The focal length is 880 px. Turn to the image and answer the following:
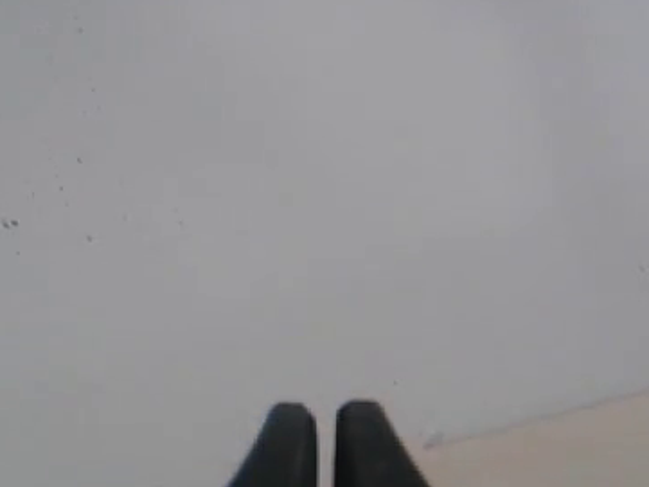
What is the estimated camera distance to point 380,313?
0.731 m

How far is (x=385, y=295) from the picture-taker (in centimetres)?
72.3

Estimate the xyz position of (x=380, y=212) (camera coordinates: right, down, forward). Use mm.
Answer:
(44, -24, 691)

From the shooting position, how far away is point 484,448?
746mm

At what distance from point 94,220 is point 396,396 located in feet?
0.972

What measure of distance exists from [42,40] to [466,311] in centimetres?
39.3

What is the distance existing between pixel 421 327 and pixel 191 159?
232 mm

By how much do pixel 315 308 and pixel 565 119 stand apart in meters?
0.255

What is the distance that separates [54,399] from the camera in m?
0.842

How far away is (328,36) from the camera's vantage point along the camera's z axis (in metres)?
0.636

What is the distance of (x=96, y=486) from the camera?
88.0 cm

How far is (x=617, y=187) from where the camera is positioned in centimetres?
64.4

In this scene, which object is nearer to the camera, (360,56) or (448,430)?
(360,56)

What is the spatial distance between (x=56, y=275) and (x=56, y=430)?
17.2 cm

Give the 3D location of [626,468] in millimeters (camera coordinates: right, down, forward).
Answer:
(217, 161, 640)

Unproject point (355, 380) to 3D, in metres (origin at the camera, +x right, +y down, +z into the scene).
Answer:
(0.026, 0.118, 0.765)

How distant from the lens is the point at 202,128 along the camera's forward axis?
2.256 ft

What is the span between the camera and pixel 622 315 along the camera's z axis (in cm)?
68.7

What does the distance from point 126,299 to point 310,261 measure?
0.172 metres
